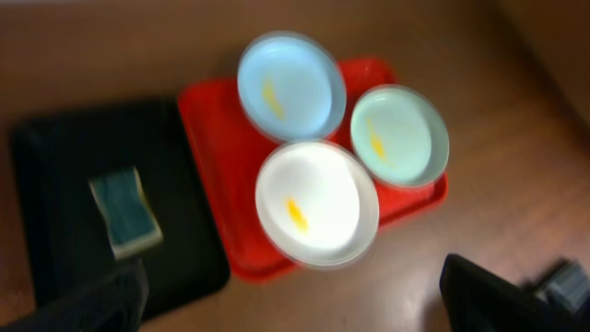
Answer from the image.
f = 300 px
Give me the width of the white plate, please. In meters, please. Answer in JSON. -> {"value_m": 0.186}
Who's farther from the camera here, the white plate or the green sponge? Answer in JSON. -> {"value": "white plate"}
